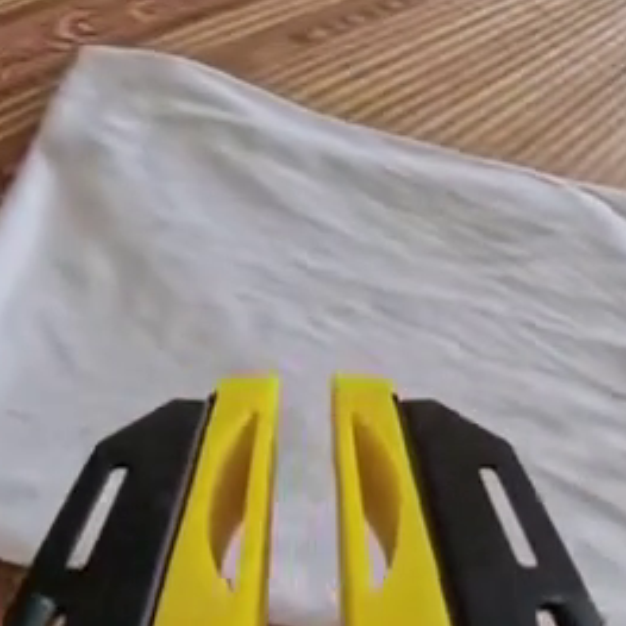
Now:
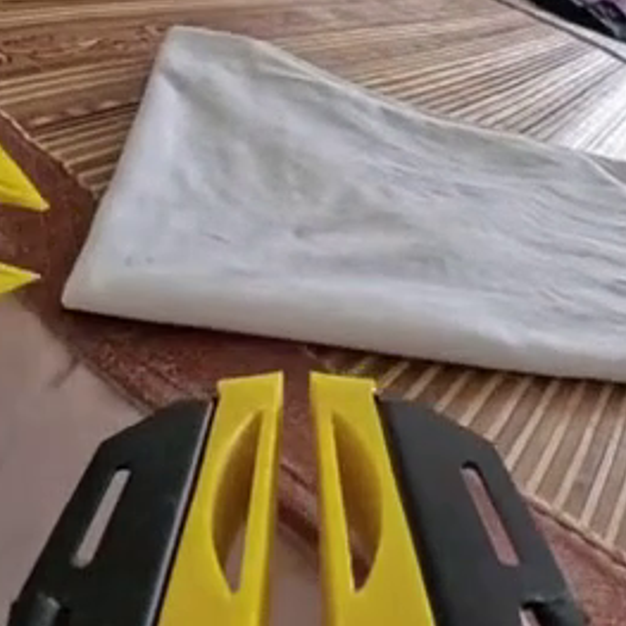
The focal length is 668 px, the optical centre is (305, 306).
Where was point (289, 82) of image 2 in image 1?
[205, 126]
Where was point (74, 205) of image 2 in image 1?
out of view
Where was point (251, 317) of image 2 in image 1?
[4, 567]
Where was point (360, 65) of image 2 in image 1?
[333, 46]
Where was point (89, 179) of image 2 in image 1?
out of view
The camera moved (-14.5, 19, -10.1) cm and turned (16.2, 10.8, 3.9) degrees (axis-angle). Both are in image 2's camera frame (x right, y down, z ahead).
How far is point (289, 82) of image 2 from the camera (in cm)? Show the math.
In image 1: (205, 126)
Lens distortion: too large to triangulate
Depth by eye ~ 51.2 cm
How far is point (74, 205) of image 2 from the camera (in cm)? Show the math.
In image 1: out of view, so can't triangulate
Depth by eye ~ 32.9 cm
